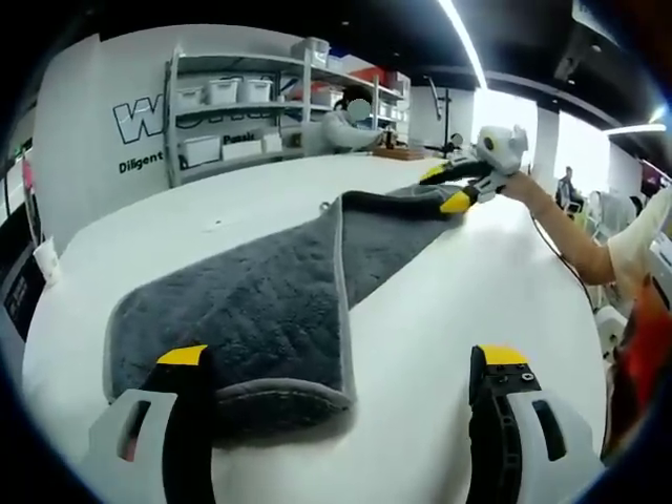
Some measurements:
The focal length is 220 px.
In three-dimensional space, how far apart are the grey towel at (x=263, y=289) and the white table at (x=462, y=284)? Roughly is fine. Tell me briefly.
About 0.21 metres apart.
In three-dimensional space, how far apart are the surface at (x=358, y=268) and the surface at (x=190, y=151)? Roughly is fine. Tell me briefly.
About 2.20 metres apart.
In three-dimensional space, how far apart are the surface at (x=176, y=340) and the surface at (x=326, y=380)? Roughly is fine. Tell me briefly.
About 0.12 metres apart.
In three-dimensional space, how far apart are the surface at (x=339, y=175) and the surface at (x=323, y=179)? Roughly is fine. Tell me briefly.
About 0.07 metres apart.
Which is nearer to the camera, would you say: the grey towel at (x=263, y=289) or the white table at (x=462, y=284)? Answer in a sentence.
The closer one is the grey towel.
